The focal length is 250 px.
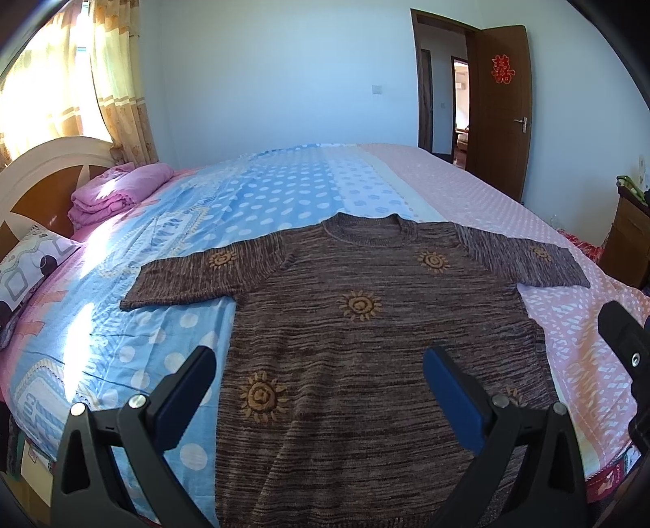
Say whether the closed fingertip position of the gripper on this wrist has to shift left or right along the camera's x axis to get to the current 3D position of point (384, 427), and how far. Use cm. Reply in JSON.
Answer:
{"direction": "right", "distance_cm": 6.2}

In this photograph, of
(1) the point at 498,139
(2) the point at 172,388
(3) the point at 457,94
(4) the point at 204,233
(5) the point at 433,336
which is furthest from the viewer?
(3) the point at 457,94

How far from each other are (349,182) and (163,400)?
0.735 metres

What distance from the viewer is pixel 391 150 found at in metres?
1.153

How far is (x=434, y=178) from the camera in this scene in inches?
29.28

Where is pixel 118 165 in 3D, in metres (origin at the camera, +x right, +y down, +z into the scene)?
(-1.301, -0.728, 1.103)

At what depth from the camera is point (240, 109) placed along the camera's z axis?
6.119 ft

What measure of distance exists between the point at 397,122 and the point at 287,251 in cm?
230.9

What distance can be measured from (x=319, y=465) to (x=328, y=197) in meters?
0.575

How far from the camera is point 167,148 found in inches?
72.75

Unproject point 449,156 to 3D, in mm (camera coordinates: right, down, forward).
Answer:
(2278, -2078, 3513)

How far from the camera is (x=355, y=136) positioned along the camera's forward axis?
6.879 feet

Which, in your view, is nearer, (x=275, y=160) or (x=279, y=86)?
(x=275, y=160)

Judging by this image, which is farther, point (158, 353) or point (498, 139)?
point (498, 139)

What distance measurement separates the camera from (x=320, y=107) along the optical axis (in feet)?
6.276

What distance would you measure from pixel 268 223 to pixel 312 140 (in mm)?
1958

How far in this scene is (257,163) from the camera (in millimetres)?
1076

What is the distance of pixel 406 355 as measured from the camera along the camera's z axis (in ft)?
0.811

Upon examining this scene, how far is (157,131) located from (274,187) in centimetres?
188.3

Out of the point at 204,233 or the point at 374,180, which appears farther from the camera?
the point at 374,180

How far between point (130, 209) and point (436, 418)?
1198 millimetres

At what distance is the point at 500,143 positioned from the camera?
1.737m

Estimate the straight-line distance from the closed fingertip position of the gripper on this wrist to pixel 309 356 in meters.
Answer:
0.137

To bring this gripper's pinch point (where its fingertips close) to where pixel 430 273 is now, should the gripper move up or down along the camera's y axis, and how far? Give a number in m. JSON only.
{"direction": "up", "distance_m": 0.040}

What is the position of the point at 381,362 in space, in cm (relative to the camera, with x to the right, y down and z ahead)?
(6.7, 9.0, 24.4)

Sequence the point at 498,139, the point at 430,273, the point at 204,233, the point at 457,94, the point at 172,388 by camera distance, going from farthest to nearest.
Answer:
the point at 457,94
the point at 498,139
the point at 204,233
the point at 430,273
the point at 172,388

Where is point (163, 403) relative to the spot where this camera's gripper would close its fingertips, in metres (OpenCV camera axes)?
(-0.051, 0.007, -0.068)
